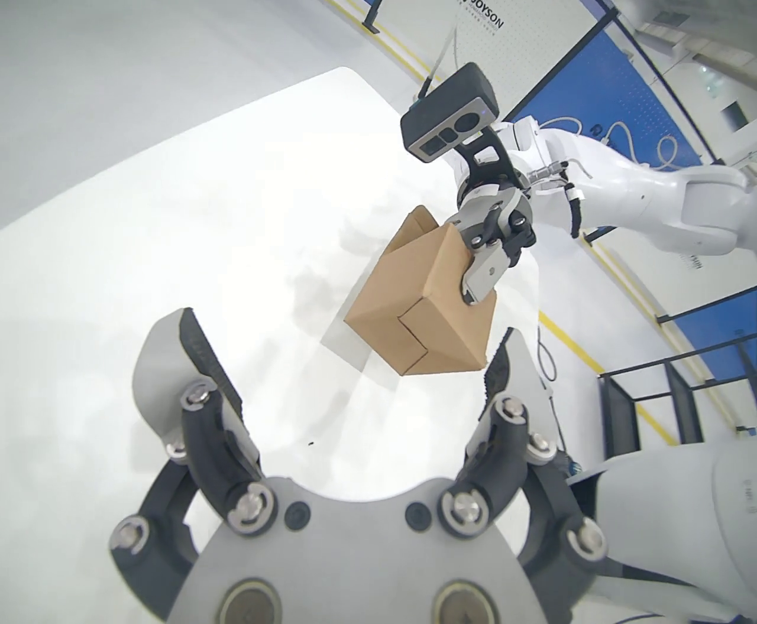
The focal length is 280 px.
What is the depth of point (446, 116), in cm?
19.0
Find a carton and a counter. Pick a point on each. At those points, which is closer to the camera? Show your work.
Carton: pixel (408, 306), depth ≈ 18.2 cm
Counter: pixel (177, 236), depth ≈ 24.9 cm
Compare the depths: 18.2 < 24.9
Answer: carton
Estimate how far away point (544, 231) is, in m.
2.429
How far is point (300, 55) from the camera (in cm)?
161.5
